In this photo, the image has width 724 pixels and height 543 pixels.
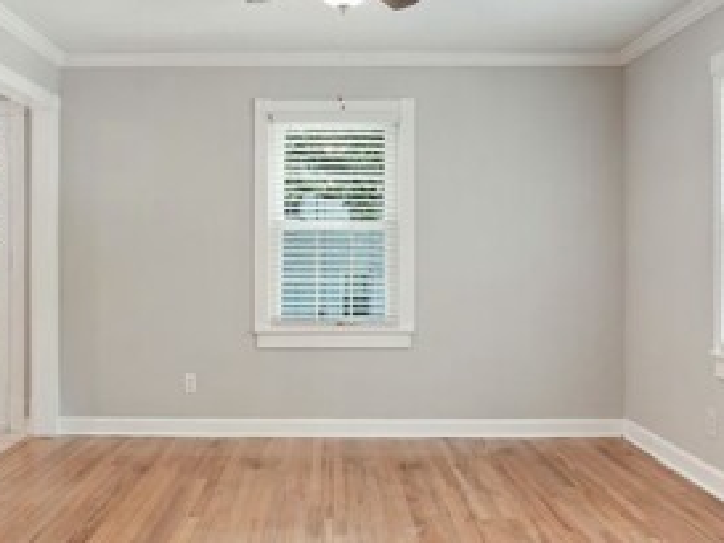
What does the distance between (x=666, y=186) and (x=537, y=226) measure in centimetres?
91

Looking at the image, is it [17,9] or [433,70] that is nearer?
[17,9]

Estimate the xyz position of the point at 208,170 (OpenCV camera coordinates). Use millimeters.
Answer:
(-1047, -684, 5471)

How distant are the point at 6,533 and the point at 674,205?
12.9 feet

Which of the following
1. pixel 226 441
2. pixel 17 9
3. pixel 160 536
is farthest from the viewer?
pixel 226 441

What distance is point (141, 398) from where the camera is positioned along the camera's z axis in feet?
18.0

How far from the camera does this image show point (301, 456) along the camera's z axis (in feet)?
16.5

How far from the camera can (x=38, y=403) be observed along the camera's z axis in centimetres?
539

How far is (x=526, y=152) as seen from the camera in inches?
220

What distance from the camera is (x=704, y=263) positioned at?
452 centimetres

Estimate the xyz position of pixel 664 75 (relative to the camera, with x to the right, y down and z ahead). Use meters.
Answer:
(1.80, -1.18, 4.99)

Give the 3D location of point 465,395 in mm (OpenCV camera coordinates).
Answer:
(684, 833, 5609)

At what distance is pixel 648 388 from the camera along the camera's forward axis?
5.27 metres

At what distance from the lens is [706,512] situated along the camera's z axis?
404 centimetres

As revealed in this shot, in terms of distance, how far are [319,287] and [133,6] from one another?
7.25 feet

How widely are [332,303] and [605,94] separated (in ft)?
7.62

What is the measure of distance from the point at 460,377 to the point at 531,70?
6.98ft

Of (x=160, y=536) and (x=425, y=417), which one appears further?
(x=425, y=417)

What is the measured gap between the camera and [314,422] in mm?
5548

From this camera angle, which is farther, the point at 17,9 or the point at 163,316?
the point at 163,316

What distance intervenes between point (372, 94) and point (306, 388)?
2.03 meters

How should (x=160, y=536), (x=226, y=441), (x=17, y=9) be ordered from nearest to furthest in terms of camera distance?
(x=160, y=536), (x=17, y=9), (x=226, y=441)

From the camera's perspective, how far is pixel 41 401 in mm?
5382
